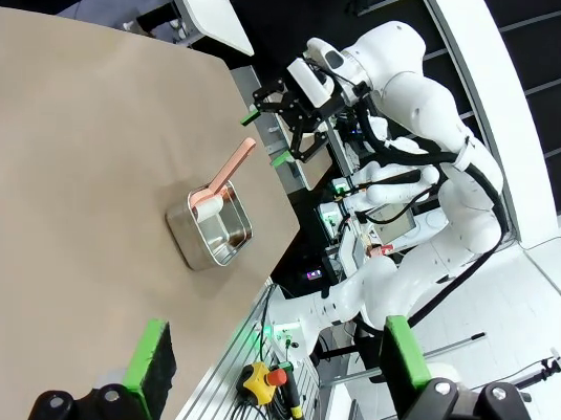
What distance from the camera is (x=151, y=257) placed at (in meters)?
0.511

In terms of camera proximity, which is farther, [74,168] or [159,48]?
[159,48]

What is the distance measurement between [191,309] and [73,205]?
238 mm

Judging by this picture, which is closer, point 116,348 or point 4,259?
point 4,259

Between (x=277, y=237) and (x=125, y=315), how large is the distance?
0.594 m

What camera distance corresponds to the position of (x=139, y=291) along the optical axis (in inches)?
18.19

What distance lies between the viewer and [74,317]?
35.2 cm

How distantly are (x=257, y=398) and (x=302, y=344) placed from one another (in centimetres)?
29.8

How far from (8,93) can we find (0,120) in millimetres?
44

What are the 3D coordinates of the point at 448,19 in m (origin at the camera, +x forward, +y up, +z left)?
(3.751, 2.223, -1.950)

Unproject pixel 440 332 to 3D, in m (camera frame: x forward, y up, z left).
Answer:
(3.619, -1.275, -1.691)

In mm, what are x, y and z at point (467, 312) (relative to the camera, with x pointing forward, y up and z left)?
(3684, -1096, -2025)

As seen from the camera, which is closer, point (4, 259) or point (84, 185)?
point (4, 259)

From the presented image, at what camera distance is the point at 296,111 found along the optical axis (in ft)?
2.020

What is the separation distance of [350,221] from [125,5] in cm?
221.3

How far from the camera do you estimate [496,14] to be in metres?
3.619

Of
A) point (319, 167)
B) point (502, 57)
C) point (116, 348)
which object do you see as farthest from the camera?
point (502, 57)

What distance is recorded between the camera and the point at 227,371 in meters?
0.816

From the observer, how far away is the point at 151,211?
21.57 inches

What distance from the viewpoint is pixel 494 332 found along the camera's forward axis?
316.3 centimetres

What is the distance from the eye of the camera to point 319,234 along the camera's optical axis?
85.09 inches

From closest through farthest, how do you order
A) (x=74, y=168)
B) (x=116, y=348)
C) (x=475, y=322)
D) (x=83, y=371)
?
(x=83, y=371), (x=116, y=348), (x=74, y=168), (x=475, y=322)

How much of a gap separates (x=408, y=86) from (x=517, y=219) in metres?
4.592
